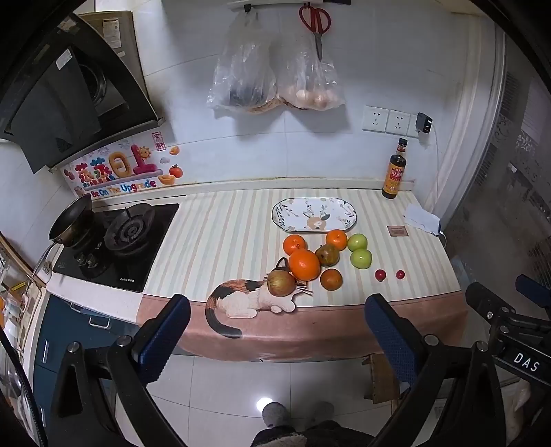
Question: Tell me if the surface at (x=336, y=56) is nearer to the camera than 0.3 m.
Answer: no

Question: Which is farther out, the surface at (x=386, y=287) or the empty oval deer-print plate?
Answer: empty oval deer-print plate

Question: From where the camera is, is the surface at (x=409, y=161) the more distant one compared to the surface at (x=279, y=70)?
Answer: yes

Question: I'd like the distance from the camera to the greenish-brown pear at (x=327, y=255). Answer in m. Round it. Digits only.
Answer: 0.55

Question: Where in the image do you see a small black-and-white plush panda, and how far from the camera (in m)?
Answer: not in frame

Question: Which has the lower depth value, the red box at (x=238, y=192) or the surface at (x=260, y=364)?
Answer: not in this picture

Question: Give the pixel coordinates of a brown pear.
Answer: (x=281, y=283)

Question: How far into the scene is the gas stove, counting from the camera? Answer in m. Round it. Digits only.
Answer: 0.67

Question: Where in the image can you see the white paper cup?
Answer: no white paper cup in this image

